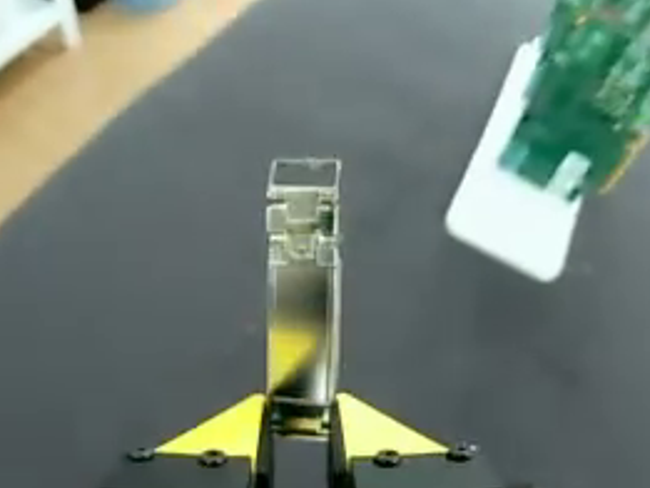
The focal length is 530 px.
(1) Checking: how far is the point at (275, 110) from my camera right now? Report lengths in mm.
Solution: Around 355 mm
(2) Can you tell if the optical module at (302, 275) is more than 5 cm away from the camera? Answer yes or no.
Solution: Yes
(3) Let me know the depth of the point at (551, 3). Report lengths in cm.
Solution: Around 50 cm
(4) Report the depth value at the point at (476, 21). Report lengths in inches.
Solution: Around 18 in
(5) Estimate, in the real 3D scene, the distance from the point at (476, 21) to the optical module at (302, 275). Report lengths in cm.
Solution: Around 44 cm
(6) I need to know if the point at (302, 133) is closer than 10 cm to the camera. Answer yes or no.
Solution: No
